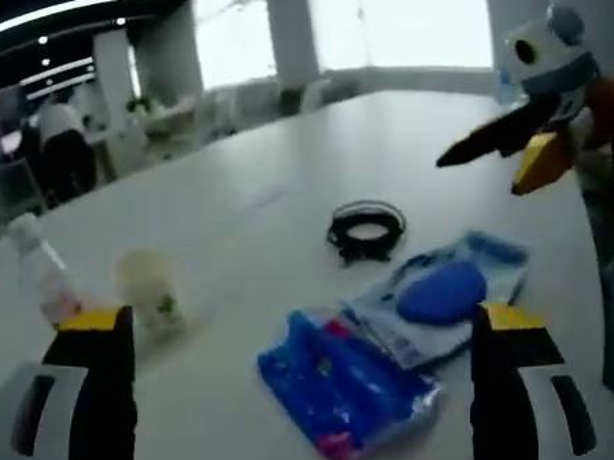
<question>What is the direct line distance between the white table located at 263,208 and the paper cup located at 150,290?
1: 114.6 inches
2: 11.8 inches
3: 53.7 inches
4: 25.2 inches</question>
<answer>2</answer>
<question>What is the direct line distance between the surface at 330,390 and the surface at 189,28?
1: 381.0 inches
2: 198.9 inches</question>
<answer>2</answer>
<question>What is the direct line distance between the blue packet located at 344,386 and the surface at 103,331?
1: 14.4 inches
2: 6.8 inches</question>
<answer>2</answer>
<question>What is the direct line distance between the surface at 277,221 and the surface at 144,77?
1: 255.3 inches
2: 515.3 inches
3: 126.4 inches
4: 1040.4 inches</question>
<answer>1</answer>
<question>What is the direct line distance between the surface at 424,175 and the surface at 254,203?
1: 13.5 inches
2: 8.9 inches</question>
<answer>1</answer>
